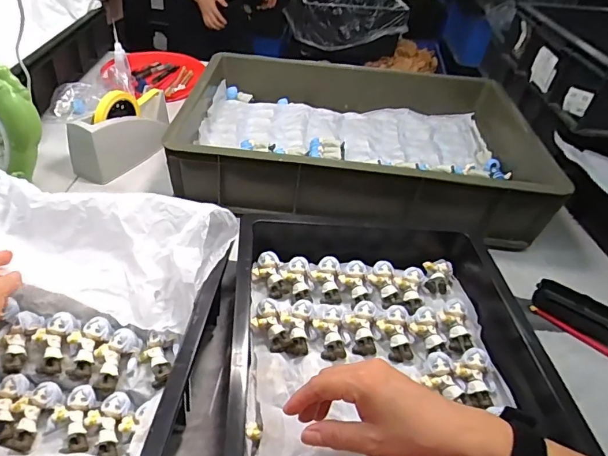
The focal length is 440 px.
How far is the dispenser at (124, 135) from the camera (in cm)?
79.6
